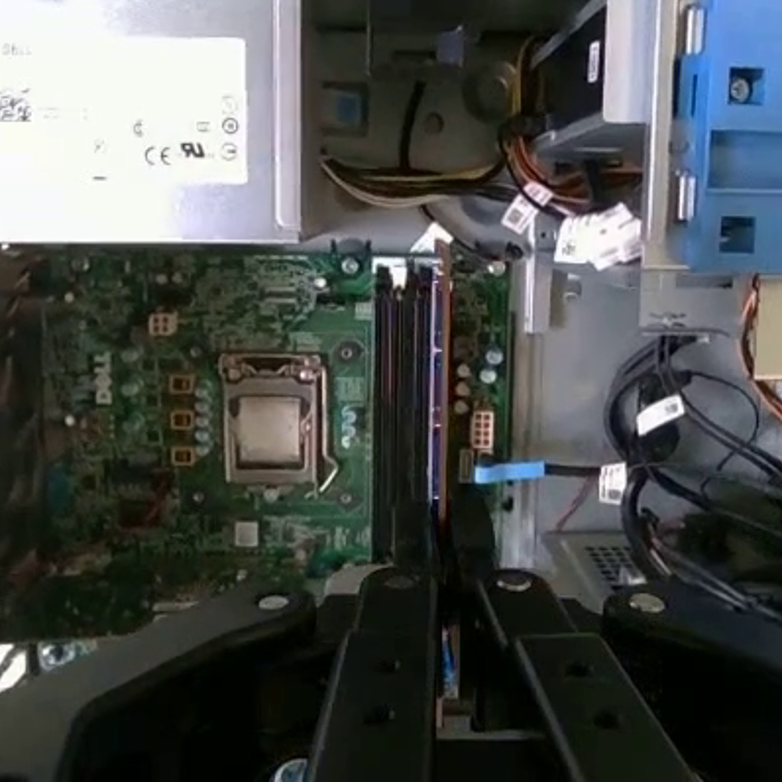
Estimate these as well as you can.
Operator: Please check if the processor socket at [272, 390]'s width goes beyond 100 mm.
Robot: No.
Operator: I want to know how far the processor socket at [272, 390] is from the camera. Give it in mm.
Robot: 385
